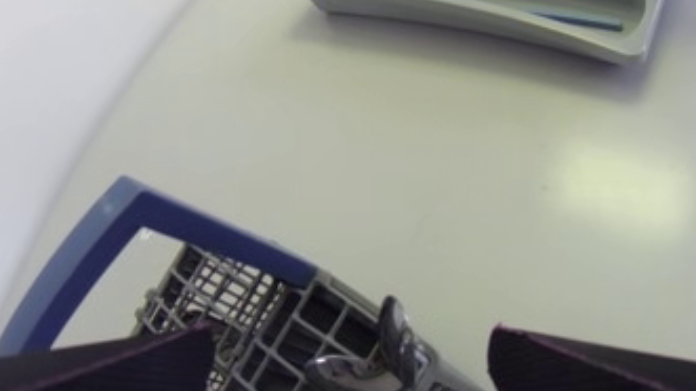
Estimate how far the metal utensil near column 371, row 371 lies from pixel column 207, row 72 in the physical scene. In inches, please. 19.2 in
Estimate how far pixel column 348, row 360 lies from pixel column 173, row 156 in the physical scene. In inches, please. 15.8 in
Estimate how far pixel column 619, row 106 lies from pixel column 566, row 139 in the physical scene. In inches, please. 1.9 in
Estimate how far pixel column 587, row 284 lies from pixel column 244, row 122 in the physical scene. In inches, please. 13.6 in
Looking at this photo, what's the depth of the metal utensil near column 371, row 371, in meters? 0.153 m
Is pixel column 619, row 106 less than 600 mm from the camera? Yes
